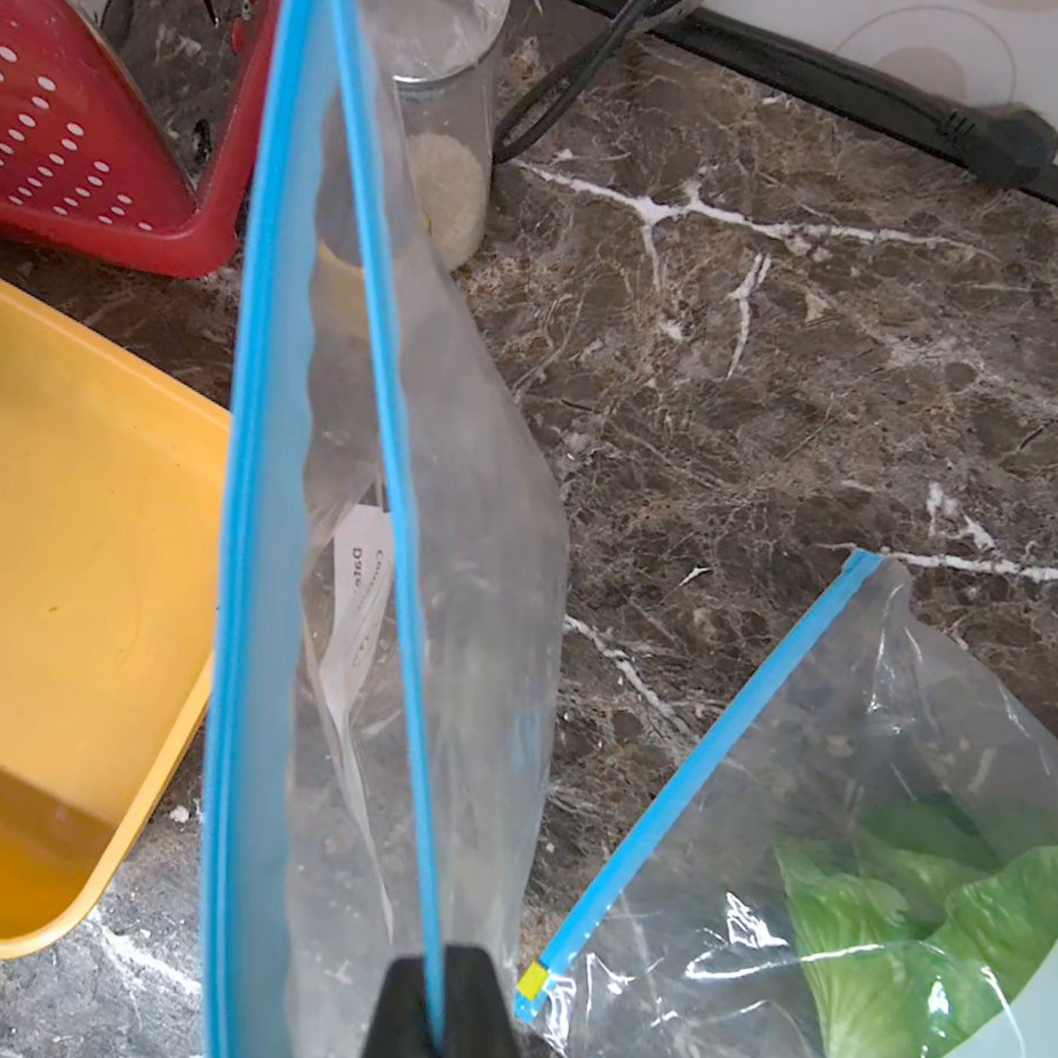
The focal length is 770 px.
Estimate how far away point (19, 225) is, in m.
0.410
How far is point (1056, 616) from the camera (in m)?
0.407
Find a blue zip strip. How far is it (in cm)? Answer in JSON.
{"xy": [772, 674], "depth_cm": 36.4}
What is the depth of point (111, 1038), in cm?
39.1
